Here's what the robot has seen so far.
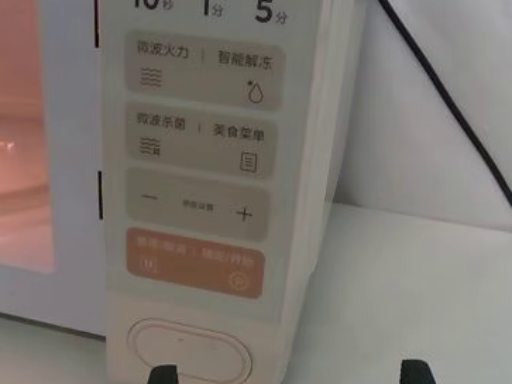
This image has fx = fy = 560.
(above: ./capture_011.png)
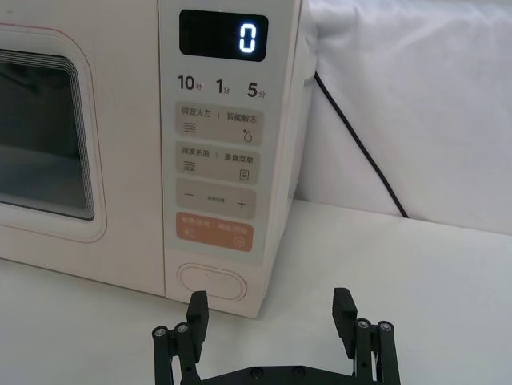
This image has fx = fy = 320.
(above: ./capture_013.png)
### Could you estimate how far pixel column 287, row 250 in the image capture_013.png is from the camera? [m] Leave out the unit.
0.373

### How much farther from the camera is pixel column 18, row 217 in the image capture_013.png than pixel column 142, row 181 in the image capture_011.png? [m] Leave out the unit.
0.055

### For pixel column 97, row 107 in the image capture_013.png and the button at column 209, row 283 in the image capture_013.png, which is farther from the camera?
button at column 209, row 283 in the image capture_013.png

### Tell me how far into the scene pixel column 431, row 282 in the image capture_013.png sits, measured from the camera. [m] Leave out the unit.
0.339

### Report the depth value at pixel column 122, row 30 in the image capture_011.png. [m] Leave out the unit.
0.196

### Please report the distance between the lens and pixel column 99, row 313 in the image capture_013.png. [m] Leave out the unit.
0.261

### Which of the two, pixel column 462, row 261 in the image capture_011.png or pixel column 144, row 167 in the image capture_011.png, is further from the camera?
pixel column 462, row 261 in the image capture_011.png

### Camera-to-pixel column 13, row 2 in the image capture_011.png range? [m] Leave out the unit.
0.526

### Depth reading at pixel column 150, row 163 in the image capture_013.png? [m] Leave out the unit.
0.219

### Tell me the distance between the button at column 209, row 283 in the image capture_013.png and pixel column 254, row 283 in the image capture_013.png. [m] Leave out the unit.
0.036

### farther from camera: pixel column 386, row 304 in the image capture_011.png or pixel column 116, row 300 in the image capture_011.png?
pixel column 386, row 304 in the image capture_011.png

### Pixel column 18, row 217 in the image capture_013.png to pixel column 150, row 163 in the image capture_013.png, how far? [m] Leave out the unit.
0.149

